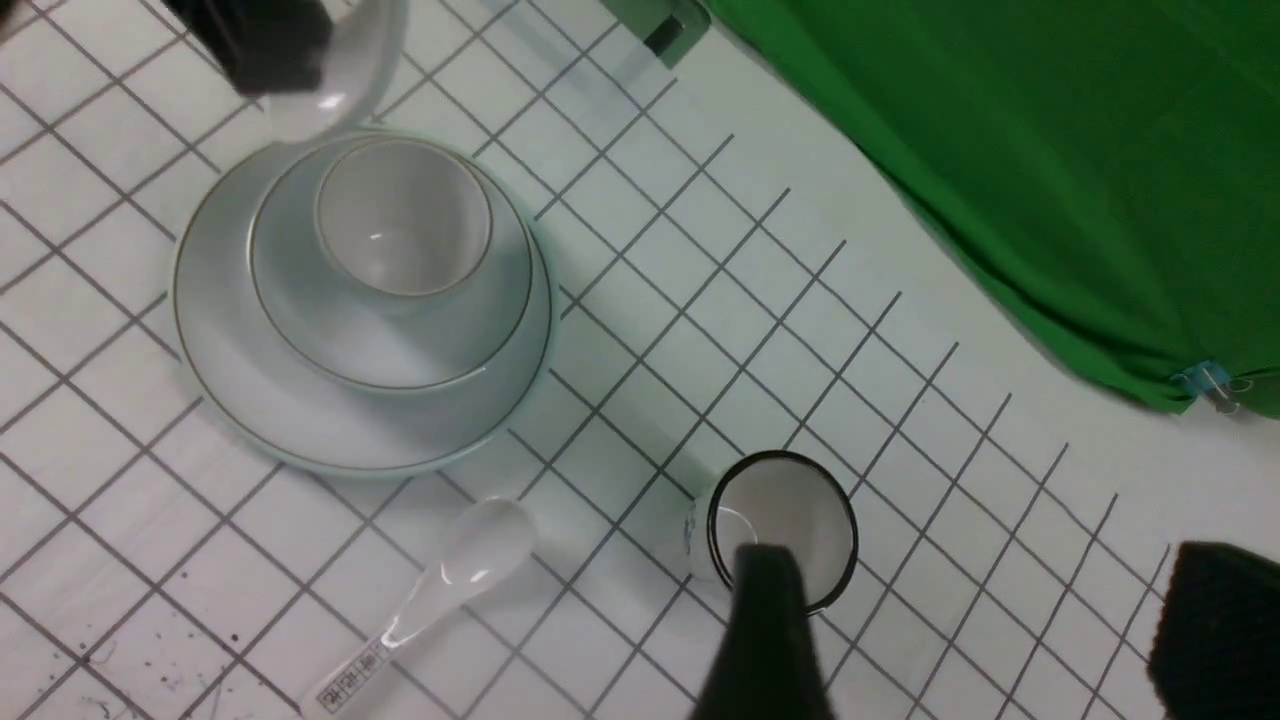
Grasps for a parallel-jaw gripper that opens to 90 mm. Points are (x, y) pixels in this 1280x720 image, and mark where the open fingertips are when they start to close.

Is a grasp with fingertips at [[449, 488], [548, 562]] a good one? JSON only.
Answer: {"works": true}

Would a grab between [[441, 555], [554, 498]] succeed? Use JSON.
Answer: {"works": false, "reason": "slips"}

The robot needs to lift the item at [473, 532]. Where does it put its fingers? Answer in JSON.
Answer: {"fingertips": [[433, 510], [511, 601]]}

